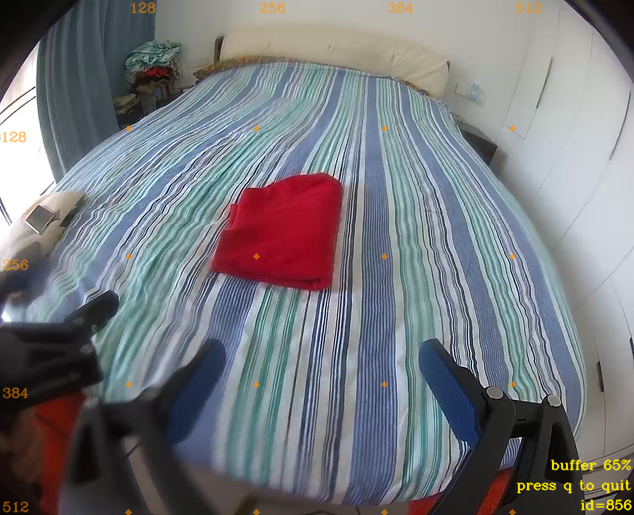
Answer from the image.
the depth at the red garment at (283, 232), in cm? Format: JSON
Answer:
{"value_cm": 35.0}
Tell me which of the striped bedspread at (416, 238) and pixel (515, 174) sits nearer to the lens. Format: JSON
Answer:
{"value": "striped bedspread at (416, 238)"}
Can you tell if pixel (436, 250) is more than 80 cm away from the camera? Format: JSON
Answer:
{"value": false}
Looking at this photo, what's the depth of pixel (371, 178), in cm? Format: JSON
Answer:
{"value_cm": 55.6}
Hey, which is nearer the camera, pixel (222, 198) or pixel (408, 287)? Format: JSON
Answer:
{"value": "pixel (408, 287)"}
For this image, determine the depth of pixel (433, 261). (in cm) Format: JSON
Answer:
{"value_cm": 40.9}
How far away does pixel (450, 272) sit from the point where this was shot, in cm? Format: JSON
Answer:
{"value_cm": 39.7}
